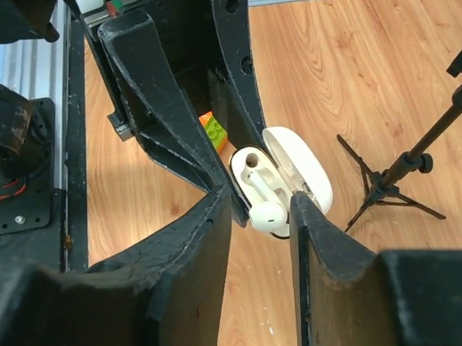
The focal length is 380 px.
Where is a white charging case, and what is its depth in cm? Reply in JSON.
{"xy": [290, 169], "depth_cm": 19.0}
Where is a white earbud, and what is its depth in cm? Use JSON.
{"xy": [269, 215], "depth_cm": 18.7}
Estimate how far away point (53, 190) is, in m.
0.52
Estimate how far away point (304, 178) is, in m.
0.18
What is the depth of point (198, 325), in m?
0.09
